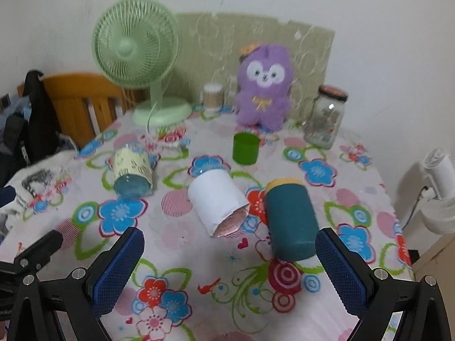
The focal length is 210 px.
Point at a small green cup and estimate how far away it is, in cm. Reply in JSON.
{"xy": [246, 143], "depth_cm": 39.5}
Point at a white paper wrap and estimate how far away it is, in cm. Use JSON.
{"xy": [214, 197], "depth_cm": 25.1}
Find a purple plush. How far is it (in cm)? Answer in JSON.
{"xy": [265, 76], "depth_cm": 44.9}
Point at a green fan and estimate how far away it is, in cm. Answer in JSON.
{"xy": [136, 40], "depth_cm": 32.0}
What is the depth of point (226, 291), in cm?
21.2
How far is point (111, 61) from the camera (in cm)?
35.5
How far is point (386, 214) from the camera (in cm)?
31.0
